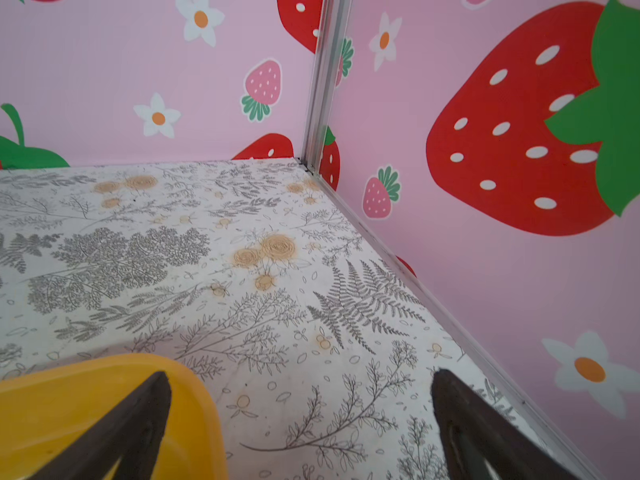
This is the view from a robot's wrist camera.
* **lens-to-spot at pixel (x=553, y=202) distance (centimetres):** 24.1
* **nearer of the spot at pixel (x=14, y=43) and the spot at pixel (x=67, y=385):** spot at pixel (x=67, y=385)
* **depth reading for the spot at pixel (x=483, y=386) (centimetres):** 24.2
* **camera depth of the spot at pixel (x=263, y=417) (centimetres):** 18.6
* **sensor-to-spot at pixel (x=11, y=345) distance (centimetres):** 18.2
